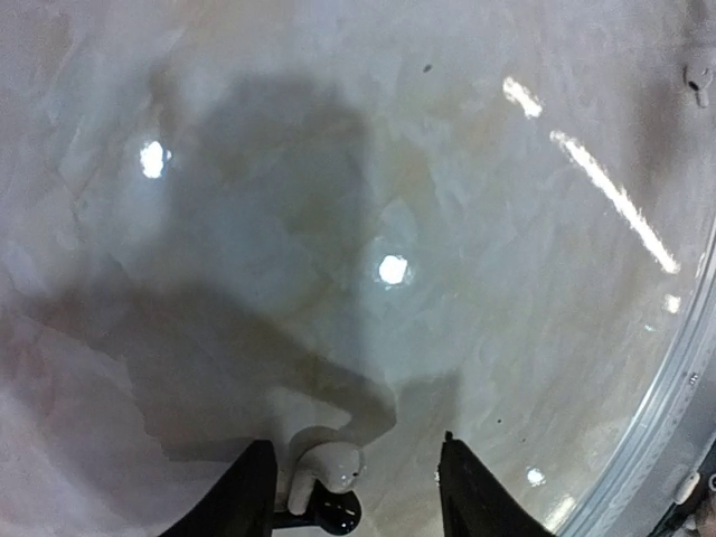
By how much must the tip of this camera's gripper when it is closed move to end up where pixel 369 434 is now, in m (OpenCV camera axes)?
(0.004, -0.002, 0.013)

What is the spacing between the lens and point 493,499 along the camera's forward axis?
6.4 cm

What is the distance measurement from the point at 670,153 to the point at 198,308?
0.659ft

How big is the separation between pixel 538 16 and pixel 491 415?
0.442 ft

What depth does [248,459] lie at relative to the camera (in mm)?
82

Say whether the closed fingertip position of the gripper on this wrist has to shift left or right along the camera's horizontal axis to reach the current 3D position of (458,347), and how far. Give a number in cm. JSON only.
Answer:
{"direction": "right", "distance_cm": 3.0}

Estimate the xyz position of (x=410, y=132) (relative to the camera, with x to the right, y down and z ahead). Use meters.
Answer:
(0.013, -0.031, 0.087)

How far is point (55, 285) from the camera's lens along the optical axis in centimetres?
6.7

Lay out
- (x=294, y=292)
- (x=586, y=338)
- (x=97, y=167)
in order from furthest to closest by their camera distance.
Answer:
(x=586, y=338), (x=294, y=292), (x=97, y=167)

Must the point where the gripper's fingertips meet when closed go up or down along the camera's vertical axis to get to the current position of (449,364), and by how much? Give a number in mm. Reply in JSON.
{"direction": "up", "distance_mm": 23}

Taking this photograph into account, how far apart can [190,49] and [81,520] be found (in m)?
0.137

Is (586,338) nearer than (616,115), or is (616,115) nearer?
(616,115)

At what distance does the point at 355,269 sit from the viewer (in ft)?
0.298

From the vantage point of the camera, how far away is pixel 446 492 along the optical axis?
0.298 ft

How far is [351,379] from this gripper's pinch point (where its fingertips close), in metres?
0.023

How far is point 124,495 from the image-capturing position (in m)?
0.083

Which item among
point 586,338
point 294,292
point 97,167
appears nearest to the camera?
point 97,167

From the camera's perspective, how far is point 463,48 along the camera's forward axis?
0.086 metres

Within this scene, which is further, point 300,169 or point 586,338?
point 586,338

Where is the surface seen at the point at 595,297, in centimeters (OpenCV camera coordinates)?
(9.4, 1.3, 12.9)

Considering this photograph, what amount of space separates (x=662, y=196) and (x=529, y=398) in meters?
0.113

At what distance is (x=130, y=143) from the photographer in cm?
6.7

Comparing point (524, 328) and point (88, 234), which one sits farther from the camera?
point (524, 328)

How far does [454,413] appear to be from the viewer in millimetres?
115

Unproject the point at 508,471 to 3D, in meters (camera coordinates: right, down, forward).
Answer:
(0.066, 0.089, 0.138)

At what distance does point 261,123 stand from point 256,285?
3.6 cm

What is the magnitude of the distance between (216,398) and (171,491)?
0.037 meters
